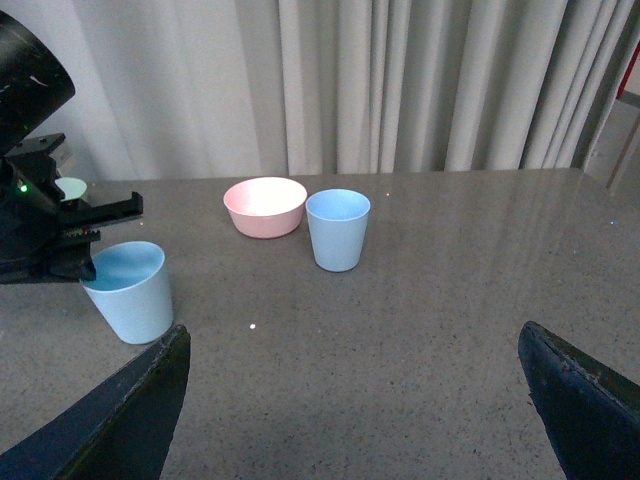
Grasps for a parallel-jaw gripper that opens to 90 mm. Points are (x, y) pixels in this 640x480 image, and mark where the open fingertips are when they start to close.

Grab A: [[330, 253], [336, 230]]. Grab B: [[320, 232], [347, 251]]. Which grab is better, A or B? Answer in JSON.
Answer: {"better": "A", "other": "slips"}

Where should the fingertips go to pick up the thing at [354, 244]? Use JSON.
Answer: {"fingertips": [[299, 235], [374, 239]]}

